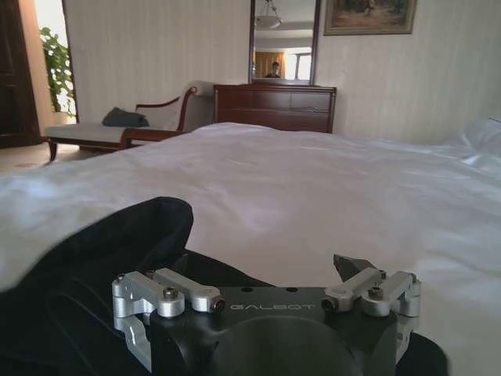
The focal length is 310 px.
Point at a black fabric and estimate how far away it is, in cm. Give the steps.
Pixel: (117, 117)
Edge pixels: (106, 116), (146, 119)
Apparent span = sqrt((146 - 106)**2 + (119 - 116)**2) = 40 px
Actual span ~ 44.0 cm
Depth = focal length * actual span / apparent span = 310 * 44.0 / 40 = 341.0 cm
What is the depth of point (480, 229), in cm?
38.2
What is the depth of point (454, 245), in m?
0.34
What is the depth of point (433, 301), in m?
0.26
